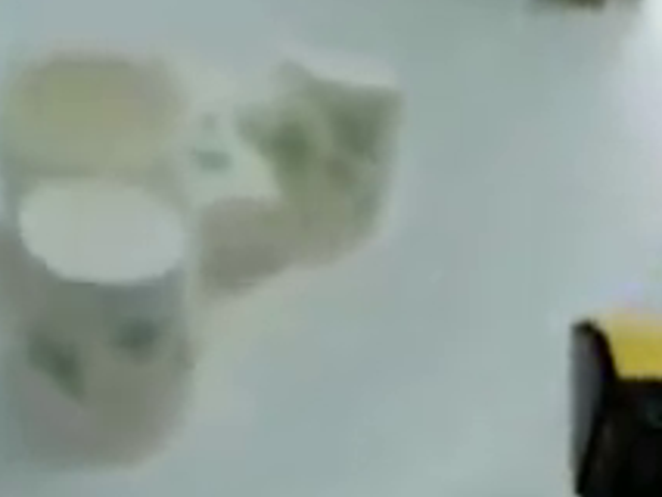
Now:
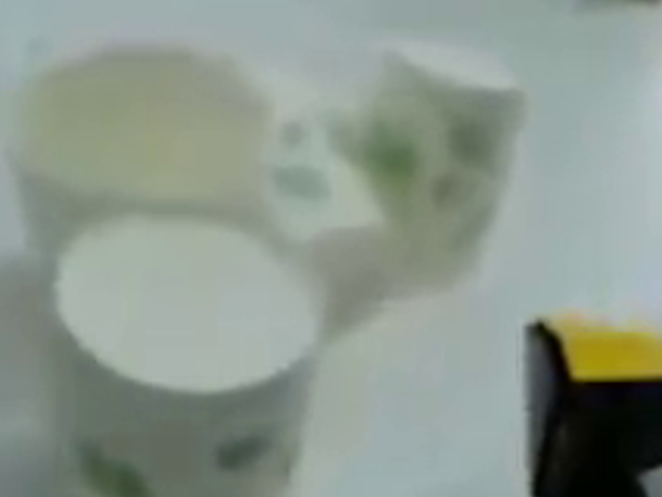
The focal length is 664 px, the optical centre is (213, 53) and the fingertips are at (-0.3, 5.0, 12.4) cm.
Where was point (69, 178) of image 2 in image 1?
[34, 156]
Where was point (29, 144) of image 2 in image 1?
[5, 128]
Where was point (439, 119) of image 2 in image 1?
[322, 112]
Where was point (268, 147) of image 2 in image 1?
[188, 132]
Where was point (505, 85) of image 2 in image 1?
[385, 84]
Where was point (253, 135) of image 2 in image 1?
[176, 122]
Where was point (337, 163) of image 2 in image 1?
[243, 146]
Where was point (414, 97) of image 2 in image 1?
[302, 93]
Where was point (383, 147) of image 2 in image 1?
[284, 136]
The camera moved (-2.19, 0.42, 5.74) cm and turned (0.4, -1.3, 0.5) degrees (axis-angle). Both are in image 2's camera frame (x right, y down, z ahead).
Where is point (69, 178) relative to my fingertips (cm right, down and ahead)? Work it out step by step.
In image 1: (34, 156)
Lens distortion: too large to triangulate
Depth ≈ 17.4 cm
Right of the camera ≈ -3.9 cm
Down from the camera ≈ 3.4 cm
Offset = (right, down, depth) - fingertips = (-3.9, 3.4, 17.4) - (-0.3, 5.0, 12.4) = (-3.6, -1.6, 5.0) cm
Would closing now pinch that exact spot? no
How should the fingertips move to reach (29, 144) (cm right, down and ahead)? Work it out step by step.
In image 1: (5, 128)
Lens distortion: too large to triangulate
Depth ≈ 18.3 cm
Right of the camera ≈ -5.3 cm
Down from the camera ≈ 2.6 cm
Offset = (right, down, depth) - fingertips = (-5.3, 2.6, 18.3) - (-0.3, 5.0, 12.4) = (-5.0, -2.4, 5.9) cm
Would closing now pinch that exact spot? no
